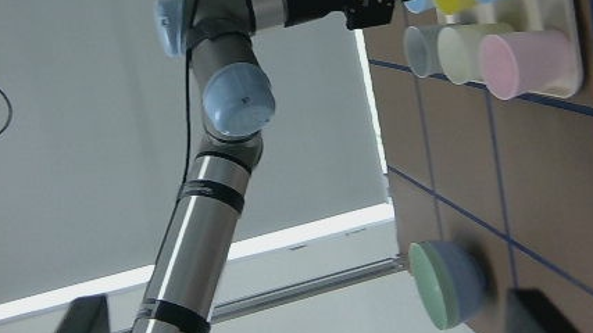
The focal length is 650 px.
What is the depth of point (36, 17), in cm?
226.2
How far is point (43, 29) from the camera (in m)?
2.27
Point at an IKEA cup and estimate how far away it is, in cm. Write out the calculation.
Pixel: (520, 61)
Endpoints: (481, 71), (569, 52)
Span in pixels = sqrt((569 - 481)^2 + (71 - 52)^2) = 90 px
Real span: about 9.8 cm
Depth = focal length * real span / span in pixels = 650 * 9.8 / 90 = 70.8 cm
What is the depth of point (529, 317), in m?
0.13
